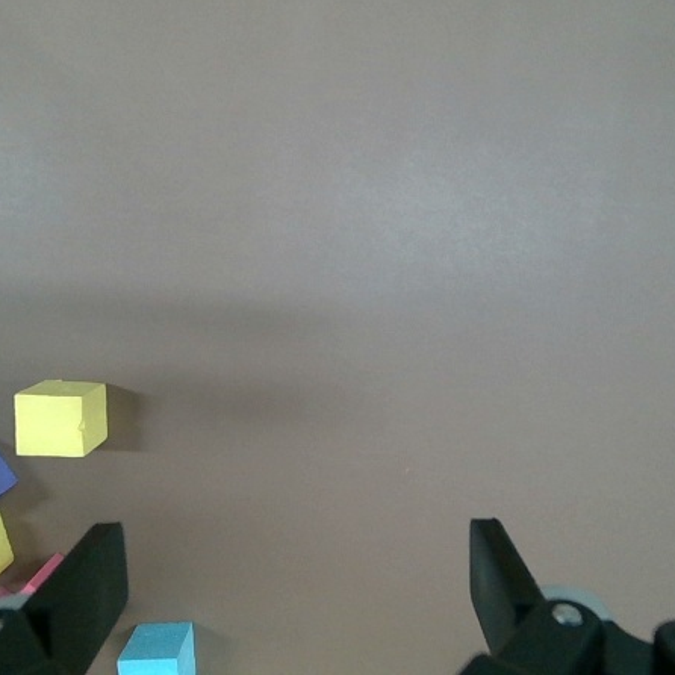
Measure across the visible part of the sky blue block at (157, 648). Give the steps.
Real size ~ 7.0 cm
Endpoints: (123, 648), (194, 648)
Size in pixels = 194 - 123 = 71 px
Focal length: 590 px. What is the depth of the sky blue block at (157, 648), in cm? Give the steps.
Distance from the camera = focal length * real size / size in pixels = 590 * 7.0 / 71 = 58.2 cm
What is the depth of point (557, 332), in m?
0.583
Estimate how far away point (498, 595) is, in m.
0.121
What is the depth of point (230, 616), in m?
0.617
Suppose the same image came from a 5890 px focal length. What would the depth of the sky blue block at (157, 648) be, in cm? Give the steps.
Distance from the camera = focal length * real size / size in pixels = 5890 * 7.0 / 71 = 580.7 cm
